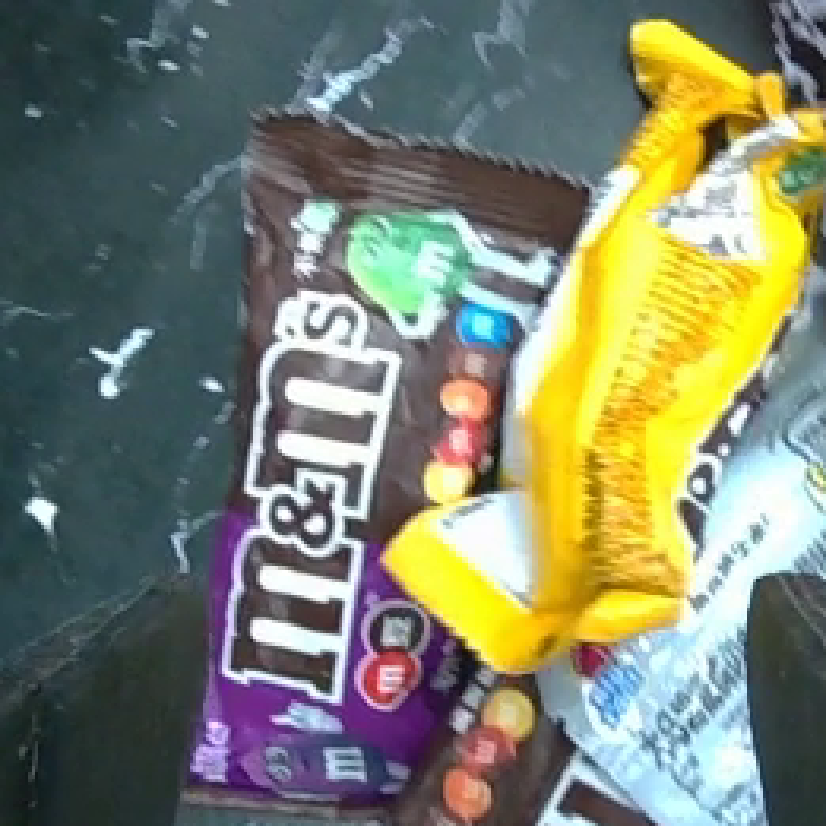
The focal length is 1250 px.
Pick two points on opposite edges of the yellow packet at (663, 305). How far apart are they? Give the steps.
Actual size: about 11.9 cm
Endpoints: (492, 669), (773, 74)
Apparent size = sqrt((773 - 492)^2 + (669 - 74)^2) = 658 px
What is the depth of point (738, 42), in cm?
24.7
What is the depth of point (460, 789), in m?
0.216
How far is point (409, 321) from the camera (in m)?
0.223
